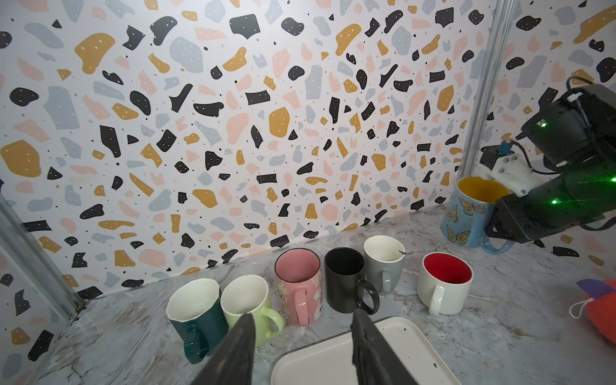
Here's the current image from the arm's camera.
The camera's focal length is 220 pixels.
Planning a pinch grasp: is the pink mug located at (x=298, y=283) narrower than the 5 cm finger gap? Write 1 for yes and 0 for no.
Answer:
0
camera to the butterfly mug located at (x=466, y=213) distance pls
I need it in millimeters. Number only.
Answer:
404
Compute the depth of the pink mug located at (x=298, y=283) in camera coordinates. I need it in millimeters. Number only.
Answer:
370
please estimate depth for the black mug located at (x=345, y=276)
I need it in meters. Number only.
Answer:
0.405
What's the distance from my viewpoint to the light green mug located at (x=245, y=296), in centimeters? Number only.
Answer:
41.9
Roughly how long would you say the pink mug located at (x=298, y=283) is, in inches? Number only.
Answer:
5.4
